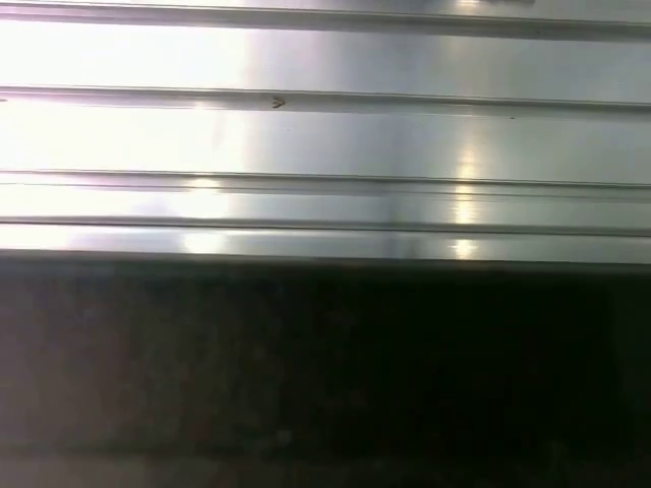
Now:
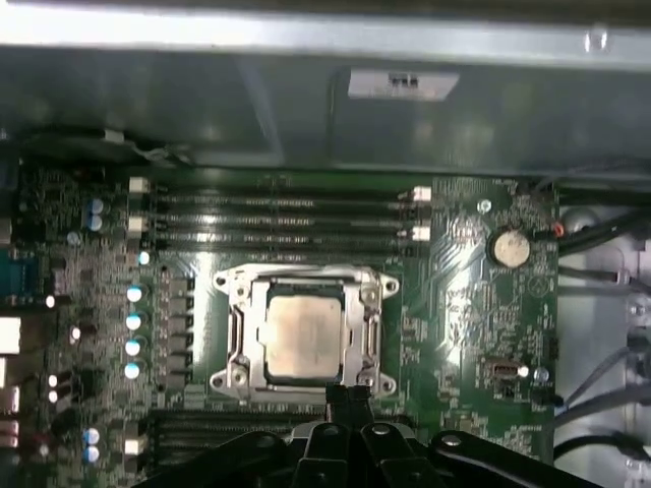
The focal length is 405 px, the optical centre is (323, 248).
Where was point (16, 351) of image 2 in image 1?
out of view
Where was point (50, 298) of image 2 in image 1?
out of view
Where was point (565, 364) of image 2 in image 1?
out of view
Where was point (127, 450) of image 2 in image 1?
out of view
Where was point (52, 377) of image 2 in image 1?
out of view
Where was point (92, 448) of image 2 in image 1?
out of view
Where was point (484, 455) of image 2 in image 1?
on the gripper
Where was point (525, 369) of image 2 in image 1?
out of view
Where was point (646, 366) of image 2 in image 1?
out of view
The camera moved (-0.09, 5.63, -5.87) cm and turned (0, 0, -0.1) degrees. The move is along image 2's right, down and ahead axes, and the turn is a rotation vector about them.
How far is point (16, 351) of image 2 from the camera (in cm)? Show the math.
Same point in image 1: out of view, so can't triangulate
Depth by eye ~ 19.2 cm
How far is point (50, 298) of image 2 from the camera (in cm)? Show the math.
Same point in image 1: out of view, so can't triangulate
Depth by eye ~ 20.9 cm
